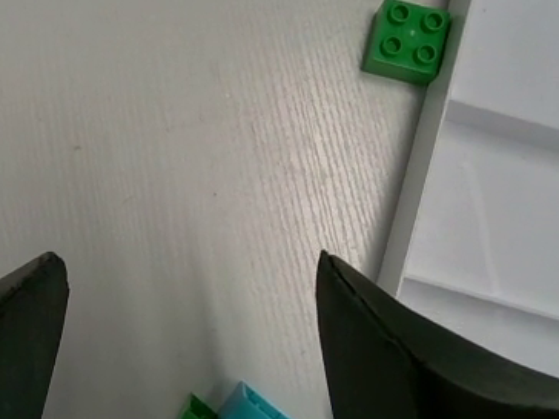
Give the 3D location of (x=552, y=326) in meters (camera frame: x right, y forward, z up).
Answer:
(0.129, 0.300, -0.055)

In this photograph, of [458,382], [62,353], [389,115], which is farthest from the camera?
[389,115]

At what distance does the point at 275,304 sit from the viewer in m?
0.29

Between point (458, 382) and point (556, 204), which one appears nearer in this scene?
point (458, 382)

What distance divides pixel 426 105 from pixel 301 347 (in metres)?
0.13

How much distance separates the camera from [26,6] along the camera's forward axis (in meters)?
0.29

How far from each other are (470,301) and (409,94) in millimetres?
105

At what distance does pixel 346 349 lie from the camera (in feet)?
0.39

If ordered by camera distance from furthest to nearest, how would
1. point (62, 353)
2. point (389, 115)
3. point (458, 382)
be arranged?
point (389, 115)
point (62, 353)
point (458, 382)

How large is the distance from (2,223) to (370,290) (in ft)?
0.73

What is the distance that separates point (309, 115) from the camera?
30.0 cm

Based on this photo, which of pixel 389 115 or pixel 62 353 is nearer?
pixel 62 353

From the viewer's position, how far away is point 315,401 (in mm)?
289

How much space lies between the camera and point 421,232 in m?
0.30

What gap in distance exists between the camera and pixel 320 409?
0.29 metres

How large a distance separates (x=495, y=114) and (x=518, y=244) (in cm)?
6.4

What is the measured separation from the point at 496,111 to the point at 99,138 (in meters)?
0.19

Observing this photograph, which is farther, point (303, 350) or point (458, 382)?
point (303, 350)

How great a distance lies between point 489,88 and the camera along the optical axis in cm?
30.4

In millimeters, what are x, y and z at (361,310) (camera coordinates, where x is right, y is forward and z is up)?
(14, 108, -18)

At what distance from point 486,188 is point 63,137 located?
208 millimetres

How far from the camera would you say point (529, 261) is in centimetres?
30.1

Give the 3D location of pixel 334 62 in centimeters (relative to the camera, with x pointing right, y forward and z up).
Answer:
(2.7, 30.3, 7.3)
